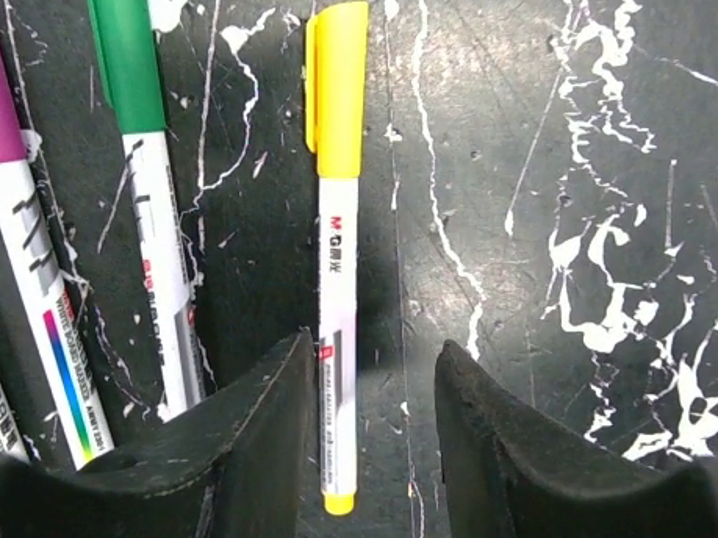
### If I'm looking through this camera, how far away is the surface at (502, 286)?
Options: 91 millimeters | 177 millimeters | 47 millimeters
177 millimeters

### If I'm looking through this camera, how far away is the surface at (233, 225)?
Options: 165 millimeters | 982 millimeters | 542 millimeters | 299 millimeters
165 millimeters

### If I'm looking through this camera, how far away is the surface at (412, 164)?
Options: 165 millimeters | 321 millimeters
165 millimeters

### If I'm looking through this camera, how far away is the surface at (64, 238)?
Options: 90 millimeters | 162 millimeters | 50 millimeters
162 millimeters

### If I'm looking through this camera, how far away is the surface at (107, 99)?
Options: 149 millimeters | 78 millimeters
149 millimeters

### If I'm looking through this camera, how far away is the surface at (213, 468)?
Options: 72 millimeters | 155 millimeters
72 millimeters

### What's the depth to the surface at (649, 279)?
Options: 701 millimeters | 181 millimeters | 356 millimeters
181 millimeters

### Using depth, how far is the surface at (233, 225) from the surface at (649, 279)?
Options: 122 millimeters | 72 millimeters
122 millimeters

